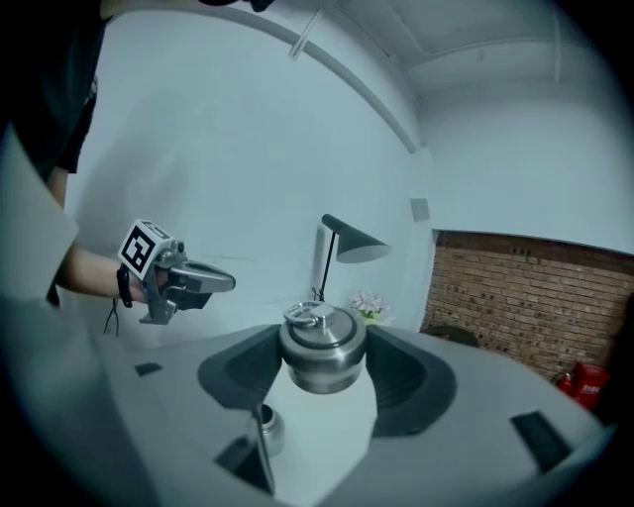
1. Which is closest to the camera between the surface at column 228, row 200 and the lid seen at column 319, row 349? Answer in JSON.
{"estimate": "lid seen at column 319, row 349"}
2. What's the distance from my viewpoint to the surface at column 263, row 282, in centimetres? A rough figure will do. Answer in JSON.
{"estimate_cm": 49}
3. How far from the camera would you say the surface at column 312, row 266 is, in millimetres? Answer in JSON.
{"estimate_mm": 622}
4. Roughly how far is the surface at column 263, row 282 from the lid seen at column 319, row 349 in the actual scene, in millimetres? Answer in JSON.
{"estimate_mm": 465}
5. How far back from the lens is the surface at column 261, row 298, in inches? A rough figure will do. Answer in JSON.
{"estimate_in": 19}
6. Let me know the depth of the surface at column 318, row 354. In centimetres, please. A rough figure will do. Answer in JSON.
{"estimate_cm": 8}
